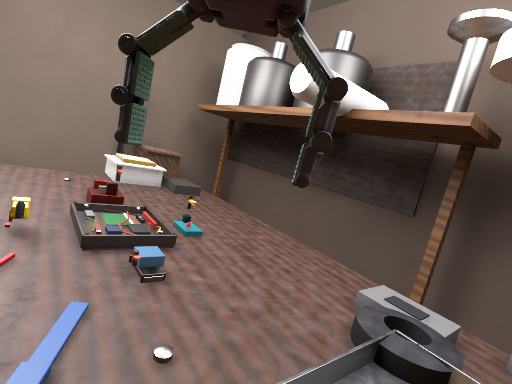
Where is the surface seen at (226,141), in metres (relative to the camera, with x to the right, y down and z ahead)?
(-0.313, -0.535, 3.003)

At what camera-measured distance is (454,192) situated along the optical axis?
4.490 ft

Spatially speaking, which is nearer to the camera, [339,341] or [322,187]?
[339,341]

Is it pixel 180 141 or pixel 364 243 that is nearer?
pixel 364 243

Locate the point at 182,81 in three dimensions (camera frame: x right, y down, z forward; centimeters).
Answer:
(-75.0, -112.8, 289.3)

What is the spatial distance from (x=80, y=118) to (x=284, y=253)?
2276 mm

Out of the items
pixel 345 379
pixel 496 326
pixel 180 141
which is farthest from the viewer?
pixel 180 141

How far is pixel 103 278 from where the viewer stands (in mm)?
664

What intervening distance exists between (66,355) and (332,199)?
6.296 ft

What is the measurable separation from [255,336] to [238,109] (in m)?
1.91

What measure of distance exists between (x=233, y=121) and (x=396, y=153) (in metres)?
1.73

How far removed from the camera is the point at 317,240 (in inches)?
86.90

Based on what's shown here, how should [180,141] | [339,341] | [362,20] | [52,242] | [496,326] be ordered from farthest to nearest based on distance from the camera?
[180,141], [362,20], [496,326], [52,242], [339,341]

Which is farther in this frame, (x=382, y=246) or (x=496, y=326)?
(x=382, y=246)

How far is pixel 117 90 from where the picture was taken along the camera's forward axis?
0.746ft

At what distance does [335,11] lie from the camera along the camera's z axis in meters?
2.28

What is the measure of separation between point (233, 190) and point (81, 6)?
2065mm

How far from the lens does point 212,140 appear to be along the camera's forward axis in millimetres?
3263

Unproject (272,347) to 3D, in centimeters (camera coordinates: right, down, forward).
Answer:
(3.3, 31.0, 56.5)

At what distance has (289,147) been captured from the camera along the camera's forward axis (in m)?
2.51

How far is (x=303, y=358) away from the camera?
21.85 inches

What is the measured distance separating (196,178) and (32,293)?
274.2 centimetres

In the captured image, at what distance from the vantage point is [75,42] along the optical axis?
2.31 m
